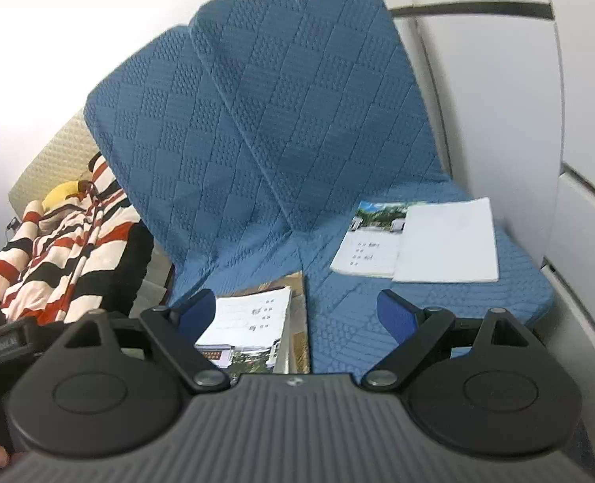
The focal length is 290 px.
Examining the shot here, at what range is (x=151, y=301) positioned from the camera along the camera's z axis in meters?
0.613

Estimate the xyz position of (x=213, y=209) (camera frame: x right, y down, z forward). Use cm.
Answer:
(-18.6, -6.9, 62.5)

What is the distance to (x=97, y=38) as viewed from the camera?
1.001 metres

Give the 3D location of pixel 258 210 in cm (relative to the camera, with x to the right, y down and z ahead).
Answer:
(-8.3, -6.6, 62.4)

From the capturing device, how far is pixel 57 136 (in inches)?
49.69

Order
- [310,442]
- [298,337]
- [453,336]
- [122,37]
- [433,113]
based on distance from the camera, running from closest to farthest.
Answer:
1. [310,442]
2. [453,336]
3. [298,337]
4. [433,113]
5. [122,37]

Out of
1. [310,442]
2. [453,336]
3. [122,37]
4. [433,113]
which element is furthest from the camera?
[122,37]

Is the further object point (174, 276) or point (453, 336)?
point (174, 276)

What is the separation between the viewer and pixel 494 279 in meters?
0.344

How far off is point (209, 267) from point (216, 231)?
0.290 ft

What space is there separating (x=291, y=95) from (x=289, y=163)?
12.8 centimetres

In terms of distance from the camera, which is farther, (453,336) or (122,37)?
(122,37)

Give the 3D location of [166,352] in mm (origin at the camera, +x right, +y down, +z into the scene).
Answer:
(-33, 29, 66)

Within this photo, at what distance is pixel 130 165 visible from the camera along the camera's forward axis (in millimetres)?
557

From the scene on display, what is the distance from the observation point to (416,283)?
0.409 meters

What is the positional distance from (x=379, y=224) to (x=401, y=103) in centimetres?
23.3

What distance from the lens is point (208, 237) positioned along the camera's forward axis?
2.190 feet

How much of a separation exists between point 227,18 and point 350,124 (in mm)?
296

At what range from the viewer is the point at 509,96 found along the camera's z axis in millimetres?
326

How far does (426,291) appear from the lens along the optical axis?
39.2 centimetres

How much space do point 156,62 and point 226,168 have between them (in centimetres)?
26.7

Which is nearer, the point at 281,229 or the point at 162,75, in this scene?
the point at 162,75

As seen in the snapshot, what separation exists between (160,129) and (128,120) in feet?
0.267
